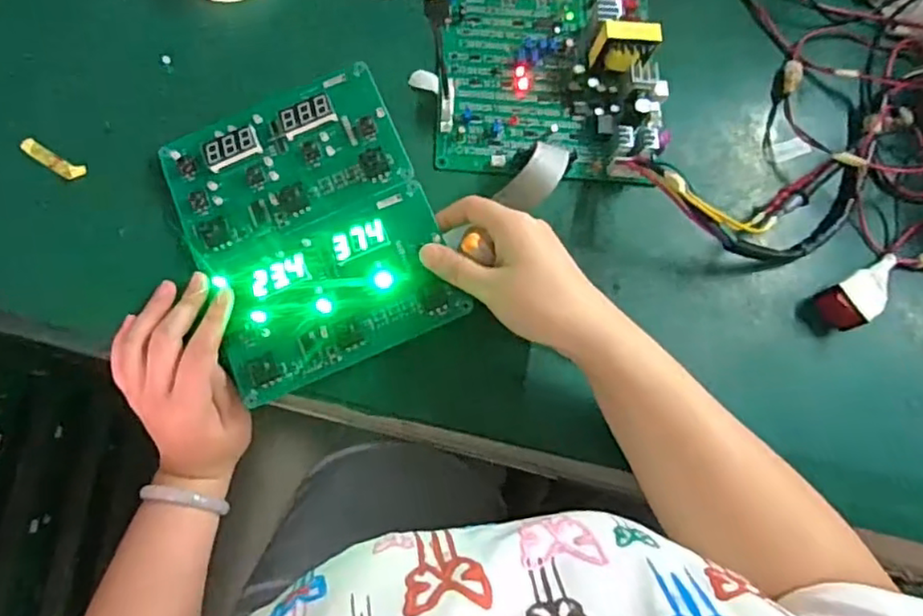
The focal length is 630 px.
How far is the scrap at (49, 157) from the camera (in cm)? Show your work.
Edge pixels: (20, 143), (84, 177)
Actual size ≈ 5.5 cm
Apparent size = √((84 − 20)² + (177 − 143)²) = 72 px
Depth = focal length × actual size / apparent size = 630 × 5.5 / 72 = 48.1 cm
